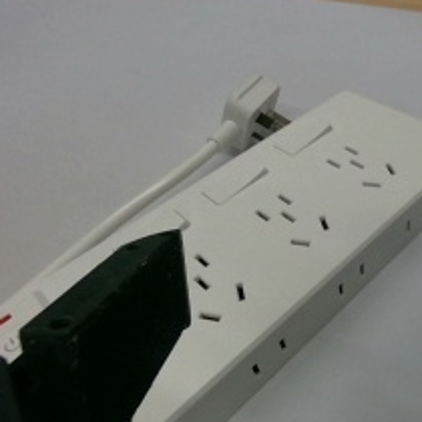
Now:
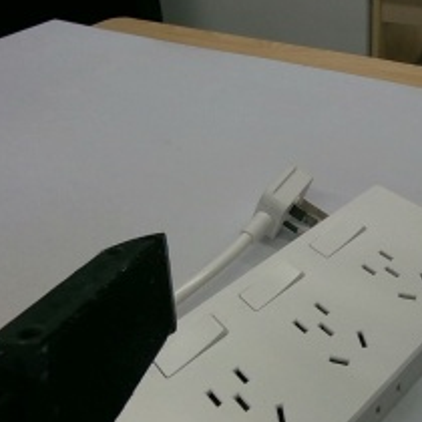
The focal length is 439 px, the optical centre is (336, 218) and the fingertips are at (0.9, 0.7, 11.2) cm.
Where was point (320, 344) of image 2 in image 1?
[281, 230]
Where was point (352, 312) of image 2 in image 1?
[315, 200]
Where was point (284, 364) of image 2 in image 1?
[245, 249]
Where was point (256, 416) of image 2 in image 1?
[215, 294]
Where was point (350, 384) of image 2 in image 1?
[310, 262]
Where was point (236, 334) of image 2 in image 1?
[197, 226]
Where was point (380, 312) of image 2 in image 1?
[344, 199]
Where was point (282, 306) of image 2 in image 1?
[244, 199]
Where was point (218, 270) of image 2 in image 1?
[183, 175]
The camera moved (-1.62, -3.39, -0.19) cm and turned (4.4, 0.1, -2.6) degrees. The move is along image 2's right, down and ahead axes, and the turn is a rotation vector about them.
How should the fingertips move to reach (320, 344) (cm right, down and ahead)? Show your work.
Match in image 1: (281, 230)
Lens distortion: small
With the camera's turn undone = (281, 230) rotated by (-4.4, -0.1, 2.6) degrees = (279, 261)
Parallax in y = 261 - 344 = -83 px
Pixels from centre = 261 - 218 = 43 px
Depth = (focal length × move down - pixels from centre × move ahead) / parallax = (439 × (-3.39) - 43 × (-0.19)) / (-83) = (-1488.21 - (-8.17)) / (-83) = -1480.04 / (-83) = 17.8 cm
Right of the camera = (x - centre x) × depth / focal length = (320 - 336) × 17.8 / 439 = -0.6 cm
Down from the camera = (y - centre y) × depth / focal length = (344 - 218) × 17.8 / 439 = 5.1 cm
From the fingertips = (right, down, depth) - fingertips = (-0.6, 5.1, 17.8) - (0.9, 0.7, 11.2) = (-1.5, 4.4, 6.6) cm
Would closing now pinch that exact spot? no
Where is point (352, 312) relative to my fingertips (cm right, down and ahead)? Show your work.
Match in image 1: (315, 200)
Lens distortion: small
With the camera's turn undone = (315, 200) rotated by (-4.4, -0.1, 2.6) degrees = (314, 233)
Parallax in y = 233 - 312 = -79 px
Pixels from centre = 233 - 218 = 15 px
Depth = (focal length × move down - pixels from centre × move ahead) / parallax = (439 × (-3.39) - 15 × (-0.19)) / (-79) = (-1488.21 - (-2.85)) / (-79) = -1485.36 / (-79) = 18.8 cm
Right of the camera = (x - centre x) × depth / focal length = (352 - 336) × 18.8 / 439 = 0.7 cm
Down from the camera = (y - centre y) × depth / focal length = (312 - 218) × 18.8 / 439 = 4.0 cm
From the fingertips = (right, down, depth) - fingertips = (0.7, 4.0, 18.8) - (0.9, 0.7, 11.2) = (-0.2, 3.3, 7.6) cm
Would closing now pinch that exact spot? no
